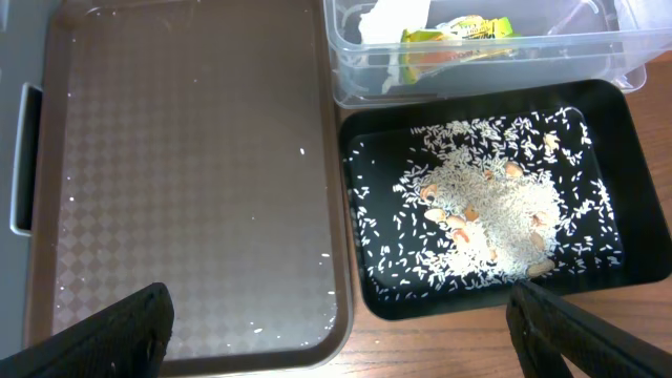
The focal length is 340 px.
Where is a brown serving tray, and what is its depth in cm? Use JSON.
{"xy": [190, 192], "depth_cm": 34.2}
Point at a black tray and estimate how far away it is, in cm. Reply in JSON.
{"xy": [379, 127], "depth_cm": 34.5}
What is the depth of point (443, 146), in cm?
34.6
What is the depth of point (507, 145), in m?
0.345
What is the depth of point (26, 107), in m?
0.332
